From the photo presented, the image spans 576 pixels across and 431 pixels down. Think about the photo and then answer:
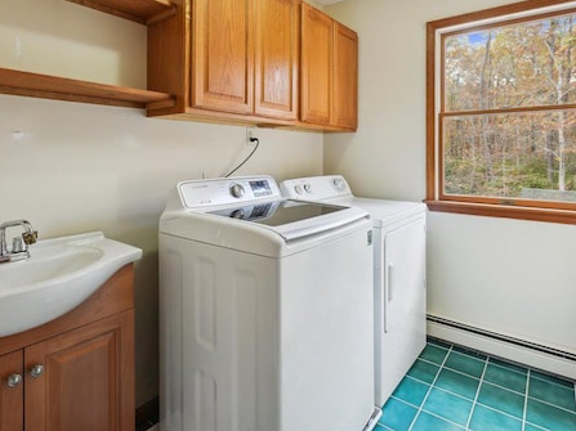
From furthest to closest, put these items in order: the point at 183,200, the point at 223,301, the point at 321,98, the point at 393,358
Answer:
the point at 321,98 > the point at 393,358 > the point at 183,200 > the point at 223,301

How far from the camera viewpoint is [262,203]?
194 cm

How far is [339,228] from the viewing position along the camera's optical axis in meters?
1.50

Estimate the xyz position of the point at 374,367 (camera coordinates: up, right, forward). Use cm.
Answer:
(-78, 45, 185)

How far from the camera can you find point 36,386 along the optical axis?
3.89 ft

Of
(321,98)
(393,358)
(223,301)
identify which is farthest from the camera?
(321,98)

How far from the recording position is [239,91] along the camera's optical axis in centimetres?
176

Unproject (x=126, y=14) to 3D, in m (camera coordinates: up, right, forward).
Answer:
(0.96, -0.76, 1.64)

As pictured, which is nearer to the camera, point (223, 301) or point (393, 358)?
point (223, 301)

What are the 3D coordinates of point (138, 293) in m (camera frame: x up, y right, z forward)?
(-0.39, -0.75, 1.83)

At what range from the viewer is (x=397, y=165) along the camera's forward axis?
2613mm

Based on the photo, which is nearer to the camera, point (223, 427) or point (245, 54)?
point (223, 427)

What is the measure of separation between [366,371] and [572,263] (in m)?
1.42

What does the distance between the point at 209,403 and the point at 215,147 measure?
1.35 meters

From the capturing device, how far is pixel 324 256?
1404mm

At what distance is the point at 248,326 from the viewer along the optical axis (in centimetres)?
131

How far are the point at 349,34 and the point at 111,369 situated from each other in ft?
8.49

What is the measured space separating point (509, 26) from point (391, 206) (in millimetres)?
1390

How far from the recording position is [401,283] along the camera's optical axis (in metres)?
2.00

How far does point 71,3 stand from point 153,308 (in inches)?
57.7

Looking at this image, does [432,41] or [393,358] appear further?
[432,41]

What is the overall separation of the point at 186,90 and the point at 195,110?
9cm

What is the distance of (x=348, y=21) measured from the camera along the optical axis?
276 centimetres
